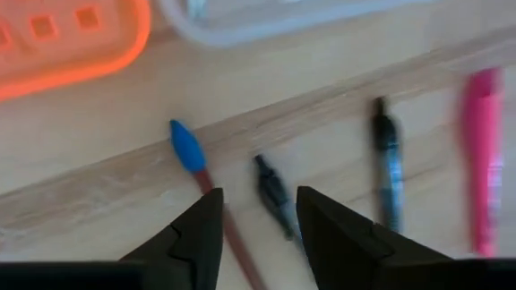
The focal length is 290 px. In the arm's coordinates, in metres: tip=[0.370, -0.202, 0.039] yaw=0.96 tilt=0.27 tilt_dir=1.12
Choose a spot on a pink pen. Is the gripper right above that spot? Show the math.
Pink pen: pixel (481, 112)
Spot straight below the gripper: (226, 154)
Gap right in the picture ≈ 0.171 m
Gap up in the picture ≈ 0.014 m
Picture right, in the arm's axes = (cos(yaw), sin(yaw)) = (cos(0.96), sin(0.96)) = (0.574, 0.819)
Picture up, in the arm's axes = (-sin(yaw), cos(yaw)) = (-0.819, 0.574)
Move = gap right × picture right + gap up × picture up = 0.171 × (0.574, 0.819) + 0.014 × (-0.819, 0.574) = (0.087, 0.148) m
New position = tip + move = (0.370, -0.202) + (0.087, 0.148) = (0.457, -0.054) m
Distance to move = √(0.087² + 0.148²) = 0.172 m
Lined up (within 0.02 m)? 0.172 ≥ 0.02, so no
